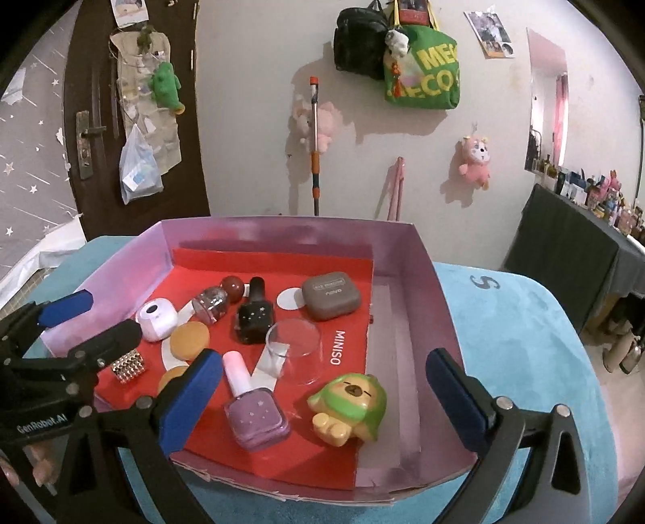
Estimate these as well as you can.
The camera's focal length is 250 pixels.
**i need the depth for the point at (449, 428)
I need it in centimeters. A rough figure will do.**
Roughly 9 cm

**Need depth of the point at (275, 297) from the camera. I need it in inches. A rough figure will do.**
Roughly 10 in

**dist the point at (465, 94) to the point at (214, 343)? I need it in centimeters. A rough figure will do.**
Roughly 128 cm

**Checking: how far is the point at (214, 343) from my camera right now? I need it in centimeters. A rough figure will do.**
Roughly 20 cm

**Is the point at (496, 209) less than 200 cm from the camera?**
Yes

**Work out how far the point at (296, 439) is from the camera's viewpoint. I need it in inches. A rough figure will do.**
Roughly 5 in

